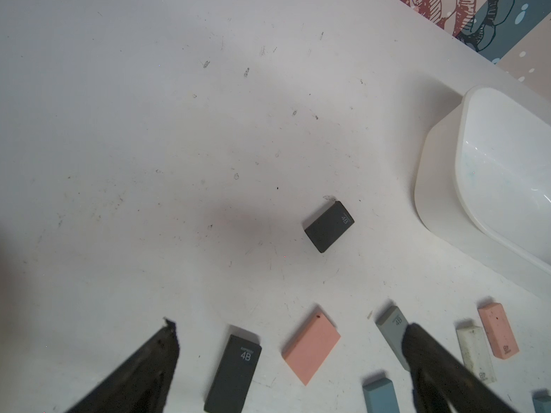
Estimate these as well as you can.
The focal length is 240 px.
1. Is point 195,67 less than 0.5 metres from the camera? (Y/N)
Y
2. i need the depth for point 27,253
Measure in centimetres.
around 17.1 centimetres
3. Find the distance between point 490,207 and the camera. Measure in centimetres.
around 27.9 centimetres
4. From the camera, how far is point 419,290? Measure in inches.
around 9.1 inches
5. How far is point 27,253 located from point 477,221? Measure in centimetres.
around 33.5 centimetres
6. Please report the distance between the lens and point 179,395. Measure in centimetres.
around 17.1 centimetres
